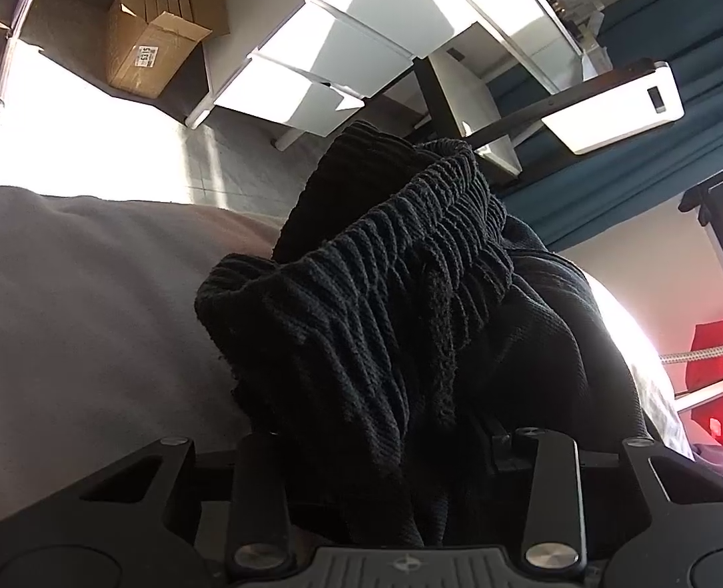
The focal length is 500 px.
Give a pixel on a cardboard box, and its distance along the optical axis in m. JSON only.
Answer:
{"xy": [156, 22], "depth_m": 0.871}

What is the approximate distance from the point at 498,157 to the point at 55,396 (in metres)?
1.39

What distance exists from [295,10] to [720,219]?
5.142 ft

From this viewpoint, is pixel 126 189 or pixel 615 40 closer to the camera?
pixel 126 189

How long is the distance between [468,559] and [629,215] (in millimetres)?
1774

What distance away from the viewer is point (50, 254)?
0.490 feet

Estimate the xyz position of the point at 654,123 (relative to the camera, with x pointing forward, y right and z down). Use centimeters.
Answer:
(117.1, 81.4, -48.8)

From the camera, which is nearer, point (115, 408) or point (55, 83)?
point (115, 408)

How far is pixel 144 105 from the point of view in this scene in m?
1.05

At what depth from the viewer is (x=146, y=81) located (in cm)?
101.6

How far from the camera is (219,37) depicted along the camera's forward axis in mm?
1047

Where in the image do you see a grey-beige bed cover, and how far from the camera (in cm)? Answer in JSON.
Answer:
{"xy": [23, 335], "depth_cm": 12.3}

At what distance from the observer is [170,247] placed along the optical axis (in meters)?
0.20

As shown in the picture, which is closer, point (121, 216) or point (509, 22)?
point (121, 216)

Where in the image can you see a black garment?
(396, 309)

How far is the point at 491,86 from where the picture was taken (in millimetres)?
1855

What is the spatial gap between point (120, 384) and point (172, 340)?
29mm

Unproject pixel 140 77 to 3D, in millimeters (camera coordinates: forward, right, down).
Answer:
(993, -519, -494)

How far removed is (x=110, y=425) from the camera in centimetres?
12.8

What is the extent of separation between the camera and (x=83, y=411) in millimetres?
124
